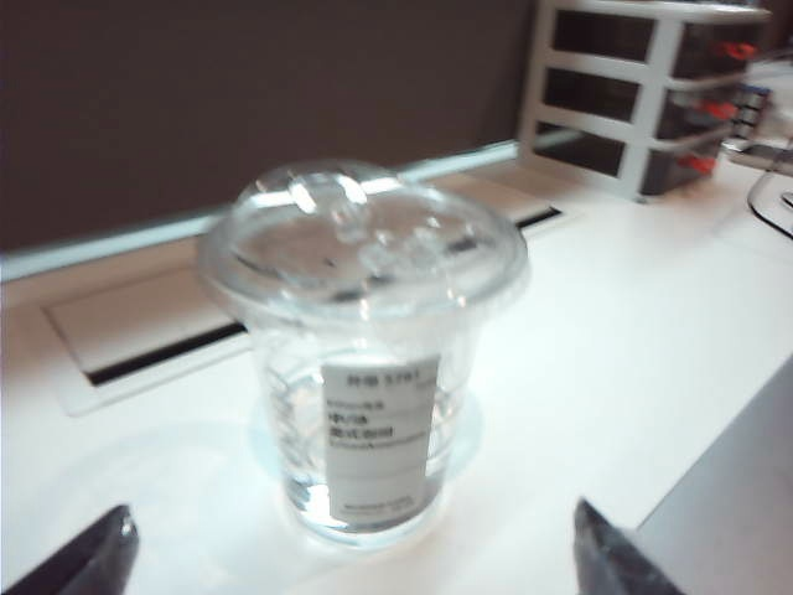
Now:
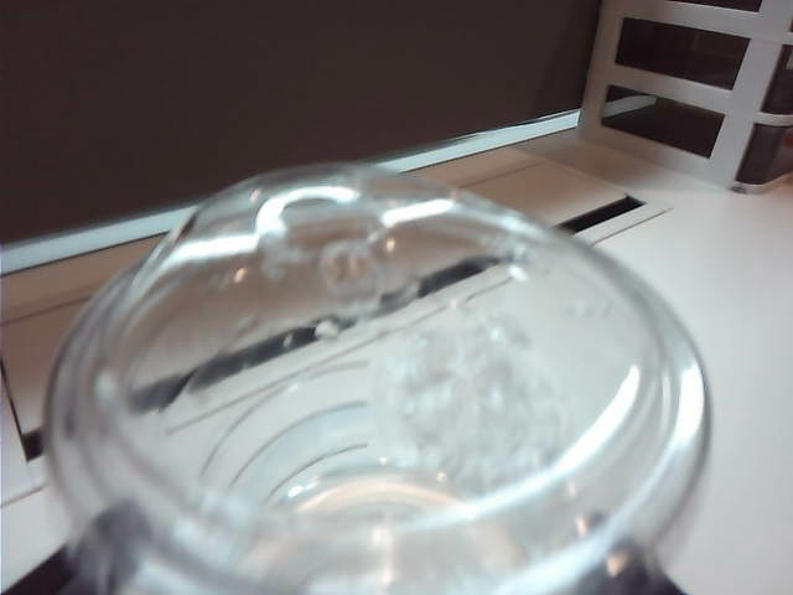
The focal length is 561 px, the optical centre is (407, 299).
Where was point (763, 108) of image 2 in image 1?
[655, 136]
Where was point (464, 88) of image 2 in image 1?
[417, 124]
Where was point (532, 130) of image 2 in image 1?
[478, 160]
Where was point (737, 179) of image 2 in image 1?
[639, 192]
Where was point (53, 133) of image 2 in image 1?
[93, 156]
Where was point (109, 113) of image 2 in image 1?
[136, 141]
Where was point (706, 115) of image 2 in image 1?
[612, 143]
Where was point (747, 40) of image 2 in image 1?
[639, 85]
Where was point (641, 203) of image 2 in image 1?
[560, 211]
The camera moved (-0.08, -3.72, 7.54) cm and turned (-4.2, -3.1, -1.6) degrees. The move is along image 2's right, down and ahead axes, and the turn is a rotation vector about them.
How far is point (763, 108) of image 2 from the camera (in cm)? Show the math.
In image 1: (655, 136)
Lens distortion: small
With the camera's turn undone = (655, 136) rotated by (4.2, 3.1, 1.6) degrees = (704, 93)
Disparity in x = 704 - 763 = -59 px
Pixels from centre = 704 - 407 = 297 px
Depth = (focal length * move right - pixels from centre * move ahead) / disparity = (561 * (-0.08) - 297 * 7.54) / (-59) = (-44.88 - 2239.38) / (-59) = -2284.26 / (-59) = 38.7 cm
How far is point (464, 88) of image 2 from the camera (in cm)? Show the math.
In image 1: (417, 124)
Lens distortion: small
With the camera's turn undone = (417, 124) rotated by (4.2, 3.1, 1.6) degrees = (454, 78)
Disparity in x = 454 - 464 = -10 px
Pixels from centre = 454 - 407 = 47 px
Depth = (focal length * move right - pixels from centre * move ahead) / disparity = (561 * (-0.08) - 47 * 7.54) / (-10) = (-44.88 - 354.38) / (-10) = -399.26 / (-10) = 39.9 cm
